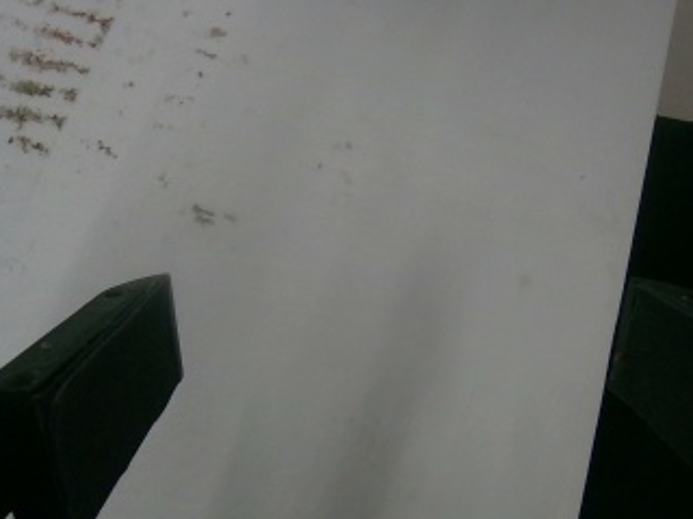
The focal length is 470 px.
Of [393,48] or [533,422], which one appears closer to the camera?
[533,422]

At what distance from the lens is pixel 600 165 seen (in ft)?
0.644

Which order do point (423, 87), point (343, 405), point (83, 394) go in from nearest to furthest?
point (83, 394)
point (343, 405)
point (423, 87)

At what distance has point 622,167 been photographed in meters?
0.197

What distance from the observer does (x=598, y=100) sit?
202mm

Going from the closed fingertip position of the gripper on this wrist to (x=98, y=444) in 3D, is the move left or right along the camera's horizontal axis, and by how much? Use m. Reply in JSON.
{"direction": "left", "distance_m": 0.046}

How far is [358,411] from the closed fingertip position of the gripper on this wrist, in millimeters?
72

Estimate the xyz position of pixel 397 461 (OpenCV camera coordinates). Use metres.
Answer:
(0.018, 0.072, 0.166)

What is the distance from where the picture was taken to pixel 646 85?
206 millimetres

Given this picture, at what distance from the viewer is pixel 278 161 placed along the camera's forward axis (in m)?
0.181

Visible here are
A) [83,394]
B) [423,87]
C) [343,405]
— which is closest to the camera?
[83,394]

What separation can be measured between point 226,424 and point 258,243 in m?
0.065

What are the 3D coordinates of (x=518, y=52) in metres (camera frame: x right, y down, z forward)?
(0.074, -0.089, 0.202)

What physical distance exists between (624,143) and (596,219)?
0.038 metres

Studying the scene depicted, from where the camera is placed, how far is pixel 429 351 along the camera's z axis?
0.174 metres

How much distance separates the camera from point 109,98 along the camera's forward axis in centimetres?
17.8

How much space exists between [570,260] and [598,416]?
61mm

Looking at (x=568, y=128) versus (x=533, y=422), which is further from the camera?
(x=568, y=128)

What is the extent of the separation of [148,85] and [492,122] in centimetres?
13.8

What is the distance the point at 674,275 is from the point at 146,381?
1.068 feet

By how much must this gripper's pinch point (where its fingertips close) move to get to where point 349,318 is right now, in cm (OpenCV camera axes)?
(-0.9, 1.4, 6.0)

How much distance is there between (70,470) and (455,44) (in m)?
0.200

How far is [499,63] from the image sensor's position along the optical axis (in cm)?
19.9

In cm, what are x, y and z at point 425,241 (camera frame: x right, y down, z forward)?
(3.1, -0.7, 18.2)

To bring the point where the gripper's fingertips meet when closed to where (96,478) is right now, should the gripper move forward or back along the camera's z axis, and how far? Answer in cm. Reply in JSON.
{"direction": "back", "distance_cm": 4.6}

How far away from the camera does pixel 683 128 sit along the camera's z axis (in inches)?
12.94

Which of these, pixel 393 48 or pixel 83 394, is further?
pixel 393 48
